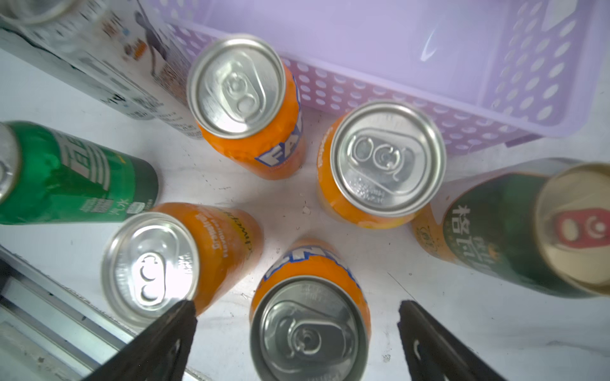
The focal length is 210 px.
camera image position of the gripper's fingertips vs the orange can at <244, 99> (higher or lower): Lower.
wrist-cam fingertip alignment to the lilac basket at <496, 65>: Right: 19.3cm; up: 9.7cm.
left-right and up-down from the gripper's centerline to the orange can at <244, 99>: Left: 3.0cm; up: 7.7cm.
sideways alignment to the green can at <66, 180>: Left: 15.8cm.
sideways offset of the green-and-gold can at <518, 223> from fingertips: Right: 10.4cm.
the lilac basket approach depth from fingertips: 17.5cm.
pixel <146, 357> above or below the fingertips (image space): Below.
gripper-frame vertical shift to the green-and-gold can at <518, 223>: Up: 3.0cm.
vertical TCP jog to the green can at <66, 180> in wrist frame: Up: 2.9cm.
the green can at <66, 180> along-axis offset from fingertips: 6.9cm.
